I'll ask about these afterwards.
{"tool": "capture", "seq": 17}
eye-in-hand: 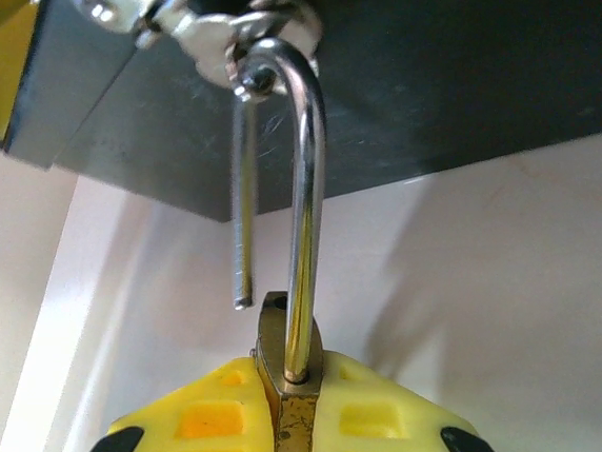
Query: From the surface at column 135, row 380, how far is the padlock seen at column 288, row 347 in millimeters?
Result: 171 mm
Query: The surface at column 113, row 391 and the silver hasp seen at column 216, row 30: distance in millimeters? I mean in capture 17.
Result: 231 mm
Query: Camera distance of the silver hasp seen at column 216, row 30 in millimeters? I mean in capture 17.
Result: 58 mm
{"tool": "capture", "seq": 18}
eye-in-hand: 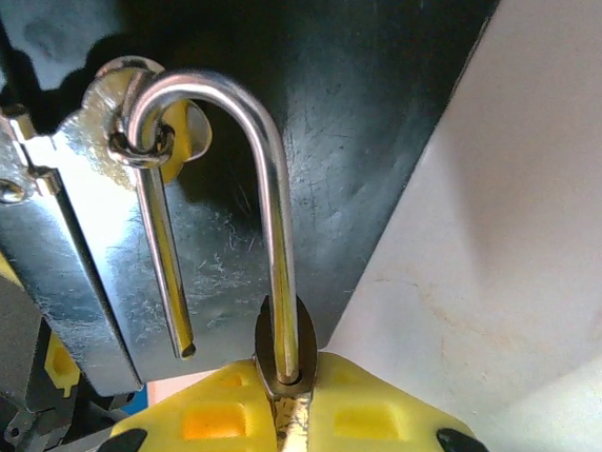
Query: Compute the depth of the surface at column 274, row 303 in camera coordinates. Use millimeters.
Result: 74 mm
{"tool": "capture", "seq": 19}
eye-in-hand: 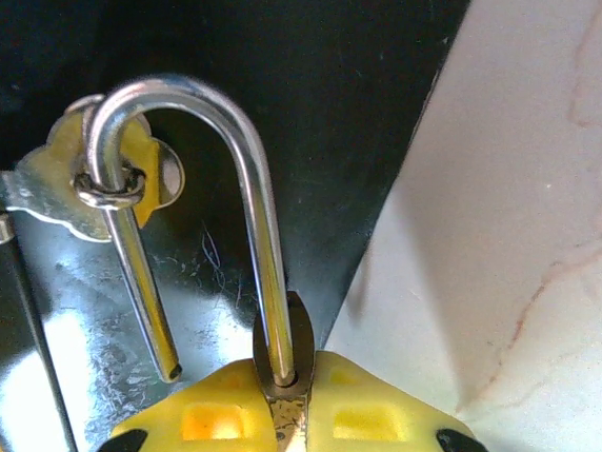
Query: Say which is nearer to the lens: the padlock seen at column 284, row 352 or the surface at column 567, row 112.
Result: the surface at column 567, row 112
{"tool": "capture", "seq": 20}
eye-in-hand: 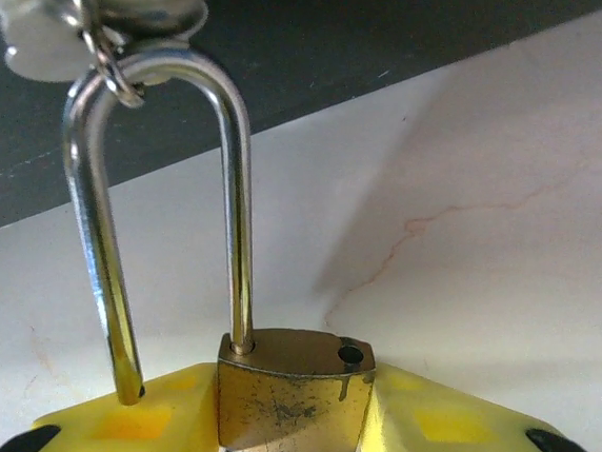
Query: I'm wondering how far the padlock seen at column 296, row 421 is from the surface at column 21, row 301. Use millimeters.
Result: 88 mm
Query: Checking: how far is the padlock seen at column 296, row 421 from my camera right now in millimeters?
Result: 78 mm
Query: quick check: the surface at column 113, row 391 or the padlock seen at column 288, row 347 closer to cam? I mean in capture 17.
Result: the padlock seen at column 288, row 347
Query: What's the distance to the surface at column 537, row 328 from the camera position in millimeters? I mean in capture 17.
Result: 74 mm
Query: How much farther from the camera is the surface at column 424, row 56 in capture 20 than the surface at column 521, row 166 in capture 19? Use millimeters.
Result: 23 mm
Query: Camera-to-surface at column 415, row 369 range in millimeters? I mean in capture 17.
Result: 90 mm
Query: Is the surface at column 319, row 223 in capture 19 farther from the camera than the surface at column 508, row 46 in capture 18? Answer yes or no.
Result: yes
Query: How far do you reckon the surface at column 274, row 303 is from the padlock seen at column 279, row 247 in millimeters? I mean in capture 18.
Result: 12 mm
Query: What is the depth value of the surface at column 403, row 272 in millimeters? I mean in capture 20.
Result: 92 mm
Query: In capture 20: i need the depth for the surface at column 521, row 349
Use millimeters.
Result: 87 mm
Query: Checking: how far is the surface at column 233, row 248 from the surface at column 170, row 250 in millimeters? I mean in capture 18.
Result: 22 mm
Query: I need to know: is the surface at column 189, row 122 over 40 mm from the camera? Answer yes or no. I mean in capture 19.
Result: yes
